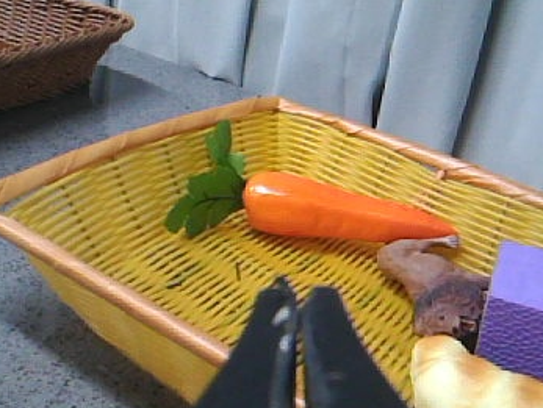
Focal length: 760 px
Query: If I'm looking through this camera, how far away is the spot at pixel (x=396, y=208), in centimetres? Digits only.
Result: 49.4
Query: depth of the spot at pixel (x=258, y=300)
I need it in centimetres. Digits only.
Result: 11.0
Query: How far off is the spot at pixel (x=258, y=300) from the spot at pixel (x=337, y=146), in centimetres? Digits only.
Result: 45.2
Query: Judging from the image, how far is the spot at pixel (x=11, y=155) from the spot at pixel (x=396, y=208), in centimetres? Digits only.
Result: 28.6
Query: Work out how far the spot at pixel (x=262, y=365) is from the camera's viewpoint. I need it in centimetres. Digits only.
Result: 9.0
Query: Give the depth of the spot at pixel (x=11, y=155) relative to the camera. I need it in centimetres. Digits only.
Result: 57.4
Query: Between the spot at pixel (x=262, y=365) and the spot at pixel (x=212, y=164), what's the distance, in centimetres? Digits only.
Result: 43.7
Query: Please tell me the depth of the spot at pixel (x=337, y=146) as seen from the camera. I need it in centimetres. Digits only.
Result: 55.6
